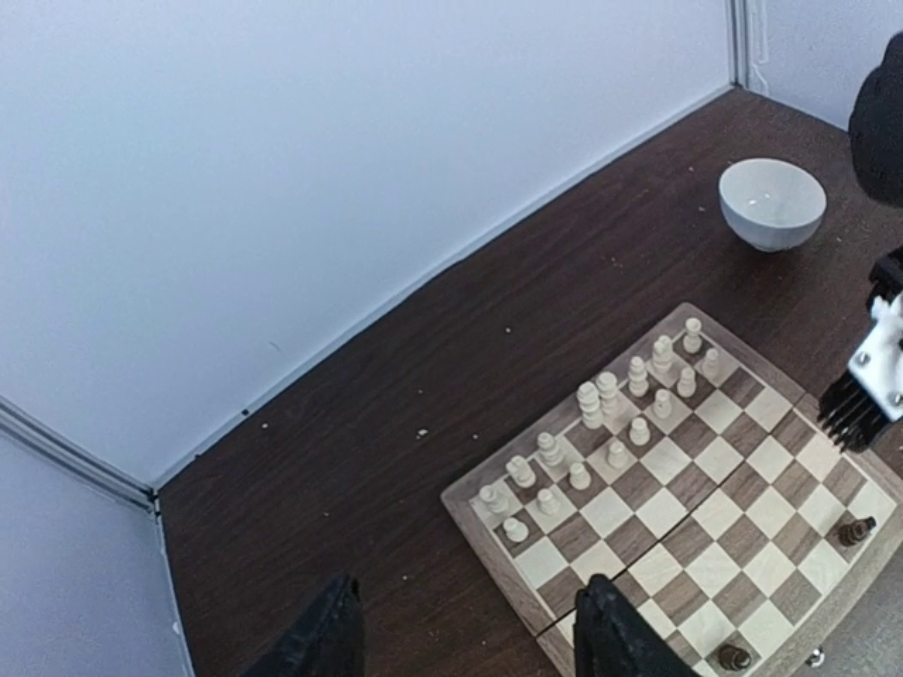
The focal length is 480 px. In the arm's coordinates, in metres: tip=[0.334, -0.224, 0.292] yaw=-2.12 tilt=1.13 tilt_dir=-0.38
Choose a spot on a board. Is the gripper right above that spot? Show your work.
Board: pixel (713, 529)
Where the gripper would land: (588, 648)
Gap right in the image ≈ 0.101 m
Gap up in the image ≈ 0.071 m
Image right, in the arm's axes = (cos(yaw), sin(yaw)) = (cos(-2.12), sin(-2.12)) = (-0.522, -0.853)
Image up, in the arm's axes = (-sin(yaw), cos(yaw)) = (0.853, -0.522)
Move = gap right × image right + gap up × image up = 0.101 × (-0.522, -0.853) + 0.071 × (0.853, -0.522) = (0.008, -0.123) m
Goal = tip + move = (0.334, -0.224) + (0.008, -0.123) = (0.342, -0.347) m
Distance to move = √(0.008² + (-0.123)²) = 0.123 m
Lined up (within 0.02 m)? 0.123 ≥ 0.02, so no
